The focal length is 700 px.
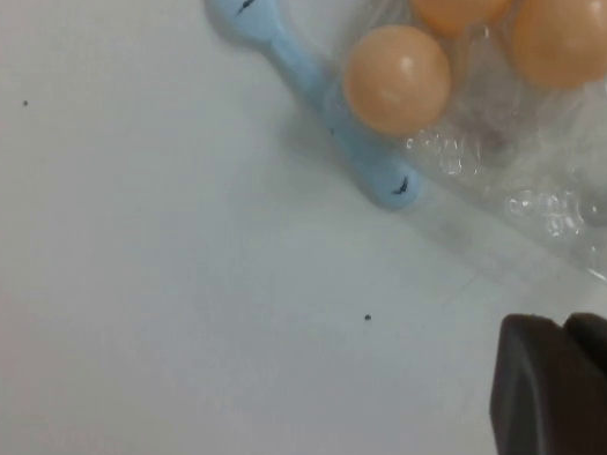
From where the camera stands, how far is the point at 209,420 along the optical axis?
1.155 feet

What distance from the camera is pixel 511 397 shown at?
11.1 centimetres

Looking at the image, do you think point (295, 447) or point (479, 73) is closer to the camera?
point (479, 73)

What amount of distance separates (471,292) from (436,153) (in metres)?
0.064

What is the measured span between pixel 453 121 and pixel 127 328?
7.74 inches

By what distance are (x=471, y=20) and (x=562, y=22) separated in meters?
0.037

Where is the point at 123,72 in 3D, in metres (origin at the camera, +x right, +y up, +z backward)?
(-0.097, 0.084, -0.378)

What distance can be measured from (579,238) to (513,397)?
0.693 feet

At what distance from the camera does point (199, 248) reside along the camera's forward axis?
0.358 m

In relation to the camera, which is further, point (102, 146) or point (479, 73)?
point (102, 146)

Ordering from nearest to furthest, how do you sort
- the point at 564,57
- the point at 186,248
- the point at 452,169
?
the point at 564,57 < the point at 452,169 < the point at 186,248

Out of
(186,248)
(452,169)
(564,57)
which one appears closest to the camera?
(564,57)

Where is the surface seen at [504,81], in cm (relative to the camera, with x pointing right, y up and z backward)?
(8.4, 6.1, -29.5)

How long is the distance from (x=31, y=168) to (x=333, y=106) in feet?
0.588

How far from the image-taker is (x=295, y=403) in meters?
0.339

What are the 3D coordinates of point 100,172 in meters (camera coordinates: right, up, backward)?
(-0.110, 0.030, -0.379)

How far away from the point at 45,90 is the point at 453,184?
0.762 ft

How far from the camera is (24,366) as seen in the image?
0.388 m

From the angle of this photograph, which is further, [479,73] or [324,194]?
[324,194]

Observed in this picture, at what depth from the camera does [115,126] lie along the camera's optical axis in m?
0.378

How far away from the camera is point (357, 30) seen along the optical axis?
0.337m

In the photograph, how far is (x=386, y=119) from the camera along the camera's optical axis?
0.282 m

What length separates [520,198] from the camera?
308 millimetres
